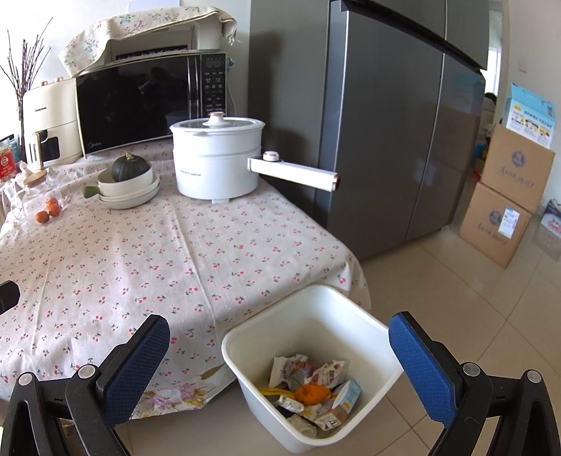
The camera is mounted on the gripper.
Q1. Estimate, in the real 3D scene, the distance from the spot at pixel (308, 136) to the spot at pixel (424, 62). Answer in inches.
A1. 17.3

Q2. From the camera, how far is the spot at pixel (210, 287), in inches?
A2. 14.2

Q3. Relative to the camera, is the spot at pixel (308, 136) nearer than the spot at pixel (119, 218)?
A3. no

